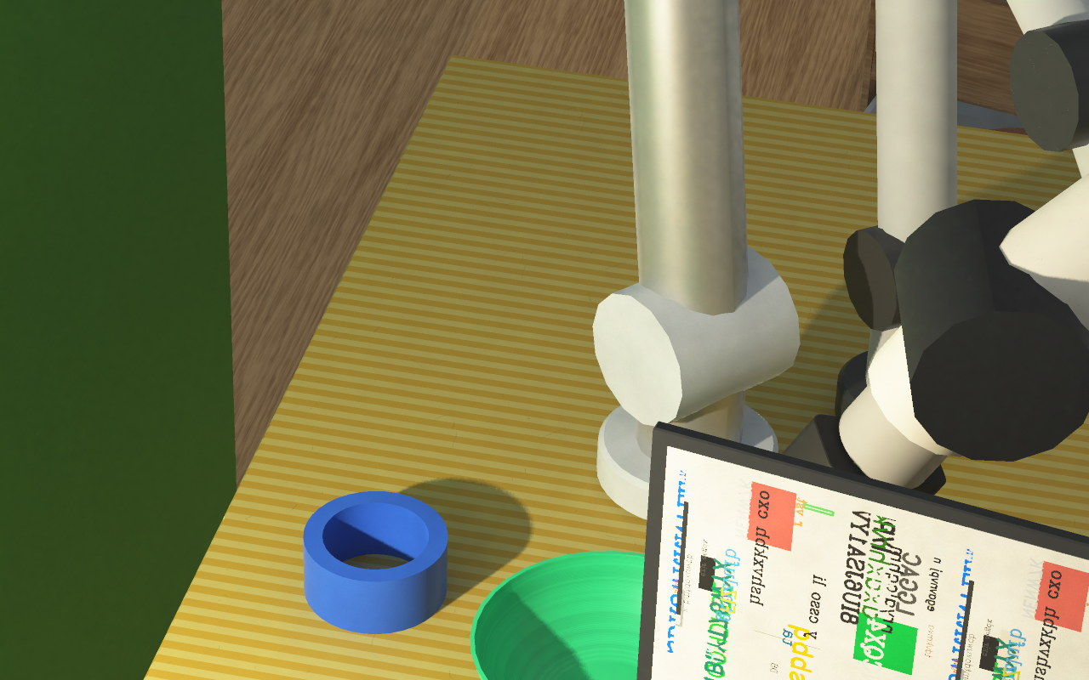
Q1. please estimate depth for the spot at pixel [458, 259]
Answer in meters. Leave out the unit.
A1. 2.63

Q2. What is the distance between the camera and the spot at pixel [705, 199]? Answer in meters. Leave out the unit.
A2. 2.23

Q3. hey which is further back, the spot at pixel [128, 541] or the spot at pixel [692, 390]
A3. spot at pixel [128, 541]

Q4. From the camera, how far is the spot at pixel [574, 648]? Answer in meters. Leave out the unit.
A4. 2.22

